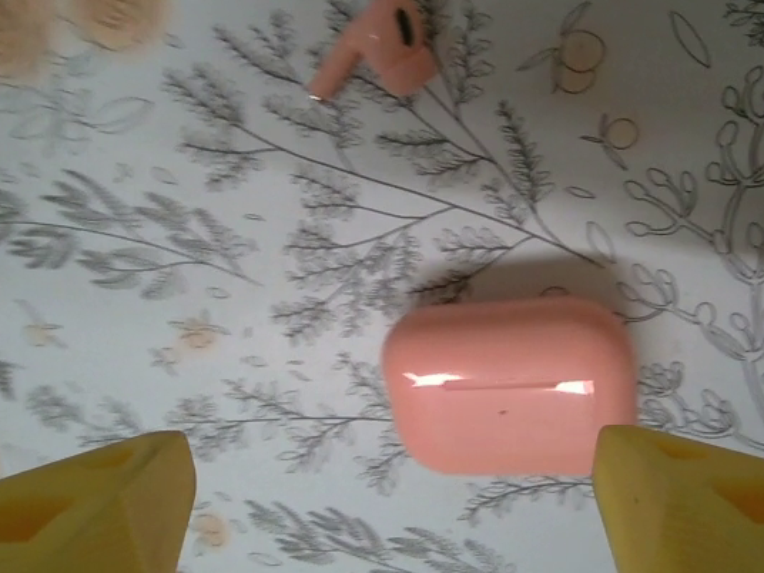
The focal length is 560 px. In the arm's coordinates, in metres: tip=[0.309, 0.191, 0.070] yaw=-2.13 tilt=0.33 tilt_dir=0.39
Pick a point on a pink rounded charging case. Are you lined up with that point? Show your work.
Pink rounded charging case: at (505, 388)
Spot straight below the gripper: (436, 354)
Offset right in the image ≈ 0.016 m
Offset up in the image ≈ -0.007 m
Image right, in the arm's axes = (cos(yaw), sin(yaw)) = (cos(-2.13), sin(-2.13)) = (-0.531, -0.848)
Image up, in the arm's axes = (-sin(yaw), cos(yaw)) = (0.848, -0.531)
Move = offset right · image right + offset up · image up = 0.016 · (-0.531, -0.848) + (-0.007) · (0.848, -0.531) = (-0.014, -0.010) m
Target = tip + move = (0.309, 0.191) + (-0.014, -0.010) = (0.295, 0.181) m
Length of the move = √((-0.014)² + (-0.010)²) = 0.017 m
Lined up (within 0.02 m)? 0.017 < 0.02, so yes
